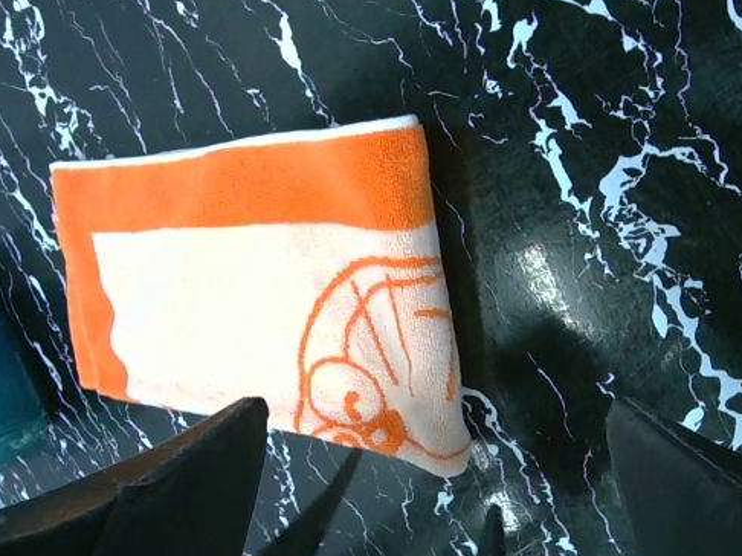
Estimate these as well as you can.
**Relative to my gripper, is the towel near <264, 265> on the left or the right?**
Left.

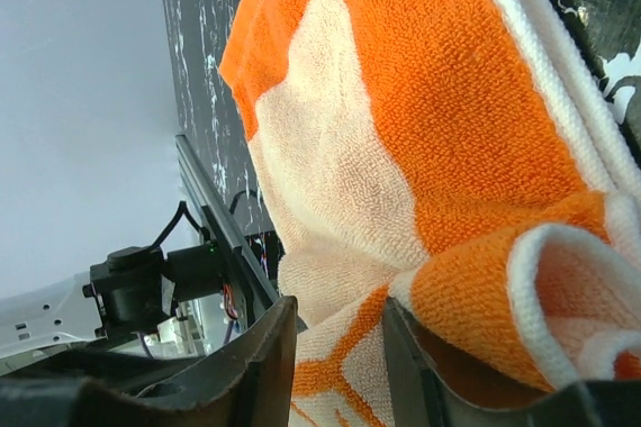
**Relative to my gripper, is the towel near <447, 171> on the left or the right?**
Right.

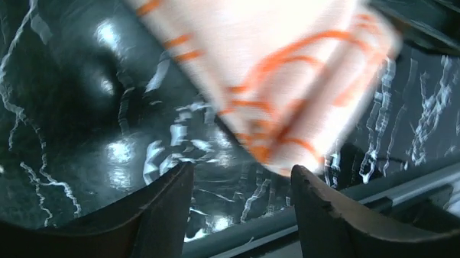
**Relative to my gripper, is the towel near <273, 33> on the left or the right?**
Right.

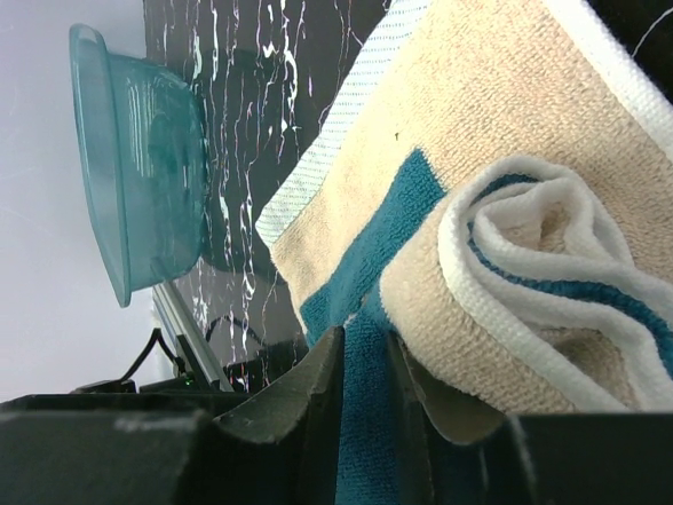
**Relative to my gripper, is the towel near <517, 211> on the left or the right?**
Right.

